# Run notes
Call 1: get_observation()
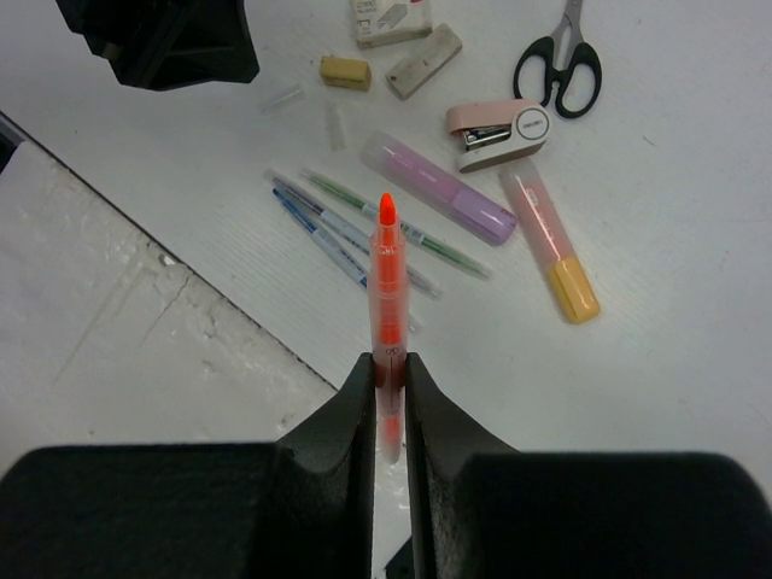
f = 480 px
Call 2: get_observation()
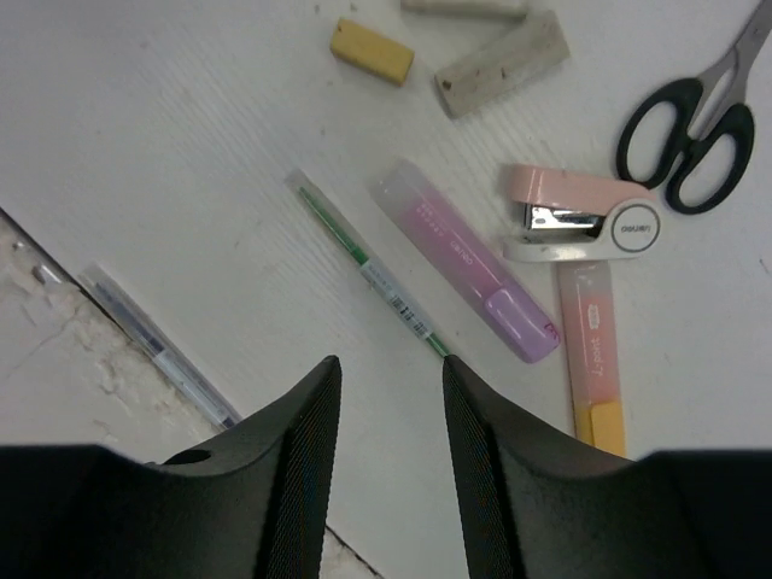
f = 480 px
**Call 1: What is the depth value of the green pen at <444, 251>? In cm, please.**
about 33.4 cm

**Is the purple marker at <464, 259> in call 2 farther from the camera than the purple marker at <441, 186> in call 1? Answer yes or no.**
no

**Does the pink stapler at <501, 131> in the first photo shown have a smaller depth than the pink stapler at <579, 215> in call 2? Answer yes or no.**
no

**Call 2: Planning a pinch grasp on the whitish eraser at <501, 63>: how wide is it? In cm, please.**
about 2.1 cm

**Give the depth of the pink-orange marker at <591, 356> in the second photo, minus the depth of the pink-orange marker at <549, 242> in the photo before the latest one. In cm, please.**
-8.5 cm

